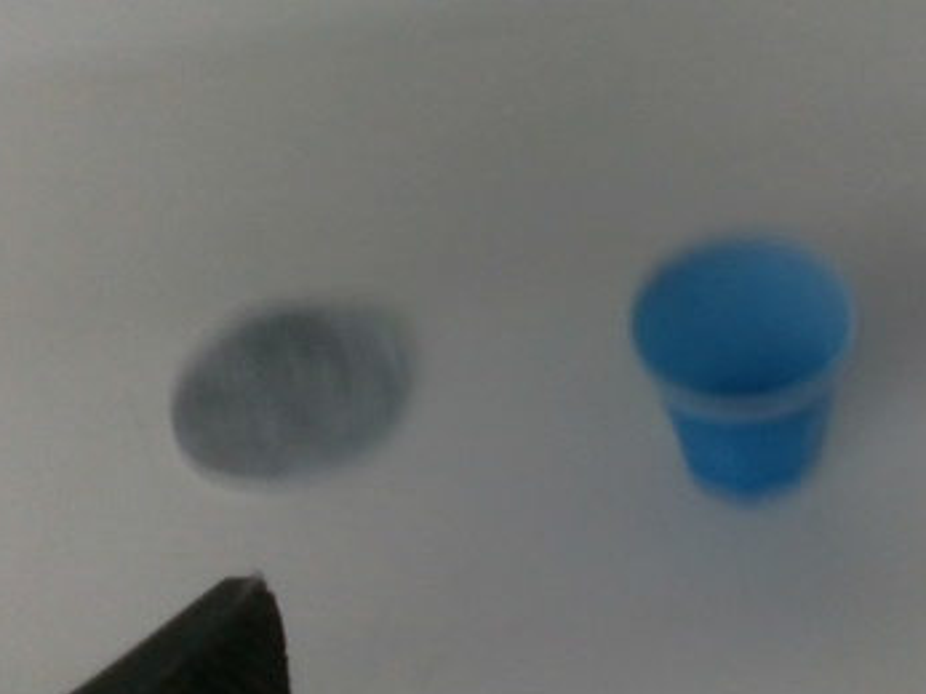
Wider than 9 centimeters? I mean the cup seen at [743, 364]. No
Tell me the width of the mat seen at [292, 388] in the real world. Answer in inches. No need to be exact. 4 inches
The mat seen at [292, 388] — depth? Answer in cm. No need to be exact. 47 centimeters
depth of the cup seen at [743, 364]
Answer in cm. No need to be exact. 41 centimeters
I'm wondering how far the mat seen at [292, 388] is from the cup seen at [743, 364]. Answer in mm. 178 millimeters
